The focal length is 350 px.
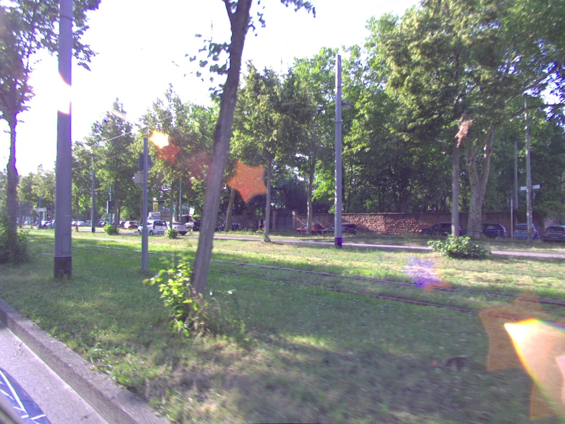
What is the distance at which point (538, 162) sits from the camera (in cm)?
4956

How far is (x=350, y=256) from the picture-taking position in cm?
1358

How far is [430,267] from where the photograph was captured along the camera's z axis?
10.5 metres

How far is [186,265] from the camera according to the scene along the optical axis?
446 inches

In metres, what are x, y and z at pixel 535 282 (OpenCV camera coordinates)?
(5.44, 1.47, 7.46)

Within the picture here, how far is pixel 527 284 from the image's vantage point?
7391 millimetres

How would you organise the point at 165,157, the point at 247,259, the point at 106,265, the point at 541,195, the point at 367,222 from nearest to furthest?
the point at 106,265
the point at 247,259
the point at 165,157
the point at 367,222
the point at 541,195

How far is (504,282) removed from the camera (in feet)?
24.8

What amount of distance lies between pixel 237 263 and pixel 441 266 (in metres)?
6.40

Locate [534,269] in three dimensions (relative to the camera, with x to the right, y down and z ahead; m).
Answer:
(6.74, 1.49, 9.28)

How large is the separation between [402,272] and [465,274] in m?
1.58

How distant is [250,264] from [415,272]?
196 inches

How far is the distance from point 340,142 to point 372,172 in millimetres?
11536

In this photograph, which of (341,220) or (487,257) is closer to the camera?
(487,257)

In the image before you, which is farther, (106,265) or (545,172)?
(545,172)

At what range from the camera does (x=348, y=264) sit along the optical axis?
36.3 feet

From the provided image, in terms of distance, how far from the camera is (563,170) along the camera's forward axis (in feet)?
159

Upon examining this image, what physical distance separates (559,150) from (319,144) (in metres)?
49.0

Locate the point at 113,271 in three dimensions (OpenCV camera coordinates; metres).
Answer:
(-4.76, 1.63, 10.03)

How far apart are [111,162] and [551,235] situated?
36.4m

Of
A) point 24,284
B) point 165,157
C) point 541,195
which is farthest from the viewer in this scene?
point 541,195

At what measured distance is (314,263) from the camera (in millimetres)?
11134

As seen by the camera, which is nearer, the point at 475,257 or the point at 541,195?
the point at 475,257
